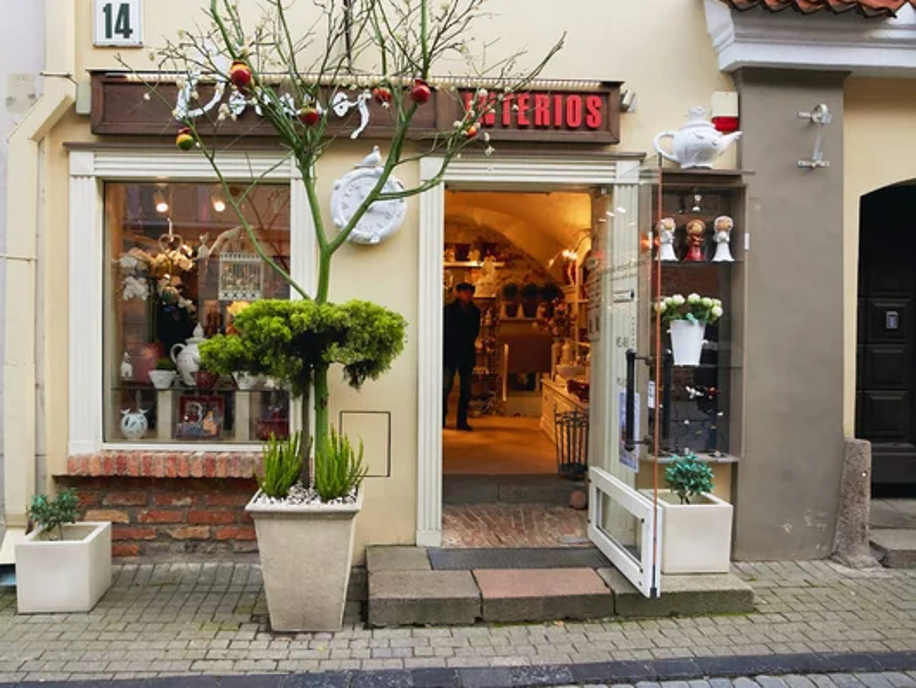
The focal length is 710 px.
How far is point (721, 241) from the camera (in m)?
4.88
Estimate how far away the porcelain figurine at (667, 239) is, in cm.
484.8
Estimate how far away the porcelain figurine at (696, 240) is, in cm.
491.8
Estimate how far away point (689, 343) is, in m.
4.73
